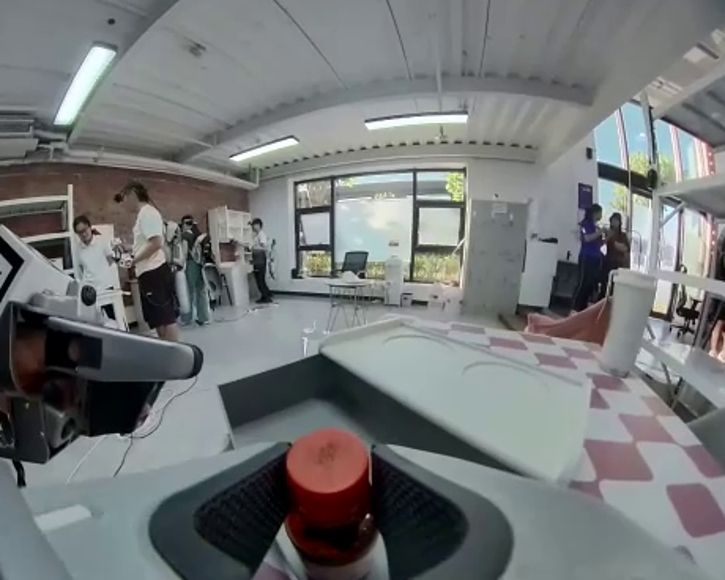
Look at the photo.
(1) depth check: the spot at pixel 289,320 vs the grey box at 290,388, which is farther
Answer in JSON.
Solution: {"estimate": "spot at pixel 289,320"}
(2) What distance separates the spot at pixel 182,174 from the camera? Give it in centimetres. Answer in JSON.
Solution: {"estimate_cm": 340}
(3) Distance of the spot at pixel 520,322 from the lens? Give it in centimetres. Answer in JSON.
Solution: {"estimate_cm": 320}
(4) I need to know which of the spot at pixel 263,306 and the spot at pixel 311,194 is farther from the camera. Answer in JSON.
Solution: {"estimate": "spot at pixel 311,194"}
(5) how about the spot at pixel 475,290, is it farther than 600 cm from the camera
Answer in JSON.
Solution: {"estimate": false}
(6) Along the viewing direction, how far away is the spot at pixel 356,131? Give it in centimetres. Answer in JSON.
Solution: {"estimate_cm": 367}
